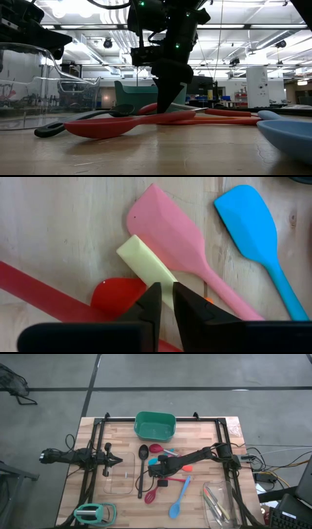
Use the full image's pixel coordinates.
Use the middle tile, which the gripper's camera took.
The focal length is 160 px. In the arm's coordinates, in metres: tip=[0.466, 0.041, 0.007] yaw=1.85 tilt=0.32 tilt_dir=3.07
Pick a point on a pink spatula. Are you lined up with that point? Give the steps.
Pink spatula: at (170, 240)
Spot straight below the gripper: (166, 286)
Gap right in the image ≈ 0.000 m
Gap up in the image ≈ 0.034 m
Image right, in the arm's axes = (cos(yaw), sin(yaw)) = (cos(1.85), sin(1.85)) = (-0.276, 0.961)
Image up, in the arm's axes = (-sin(yaw), cos(yaw)) = (-0.961, -0.276)
Move = gap right × image right + gap up × image up = 0.000 × (-0.276, 0.961) + 0.034 × (-0.961, -0.276) = (-0.033, -0.009) m
Goal = tip + move = (0.466, 0.041) + (-0.033, -0.009) = (0.433, 0.032) m
Distance to move = √((-0.033)² + (-0.009)²) = 0.034 m
Lined up (within 0.02 m)? 0.034 ≥ 0.02, so no
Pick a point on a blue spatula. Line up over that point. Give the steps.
Blue spatula: at (251, 230)
Spot straight below the gripper: (166, 286)
Gap right in the image ≈ 0.066 m
Gap up in the image ≈ 0.044 m
Image right, in the arm's axes = (cos(yaw), sin(yaw)) = (cos(1.85), sin(1.85)) = (-0.276, 0.961)
Image up, in the arm's axes = (-sin(yaw), cos(yaw)) = (-0.961, -0.276)
Move = gap right × image right + gap up × image up = 0.066 × (-0.276, 0.961) + 0.044 × (-0.961, -0.276) = (-0.060, 0.051) m
Goal = tip + move = (0.466, 0.041) + (-0.060, 0.051) = (0.406, 0.092) m
Distance to move = √((-0.060)² + 0.051²) = 0.079 m
Lined up before the move (within 0.02 m)? 0.079 ≥ 0.02, so no
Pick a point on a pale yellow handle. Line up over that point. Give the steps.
Pale yellow handle: at (145, 260)
Spot straight below the gripper: (166, 286)
Gap right in the image ≈ -0.017 m
Gap up in the image ≈ 0.020 m
Image right, in the arm's axes = (cos(yaw), sin(yaw)) = (cos(1.85), sin(1.85)) = (-0.276, 0.961)
Image up, in the arm's axes = (-sin(yaw), cos(yaw)) = (-0.961, -0.276)
Move = gap right × image right + gap up × image up = -0.017 × (-0.276, 0.961) + 0.020 × (-0.961, -0.276) = (-0.015, -0.022) m
Goal = tip + move = (0.466, 0.041) + (-0.015, -0.022) = (0.451, 0.019) m
Distance to move = √((-0.015)² + (-0.022)²) = 0.027 m
Lined up before the move (within 0.02 m)? 0.027 ≥ 0.02, so no
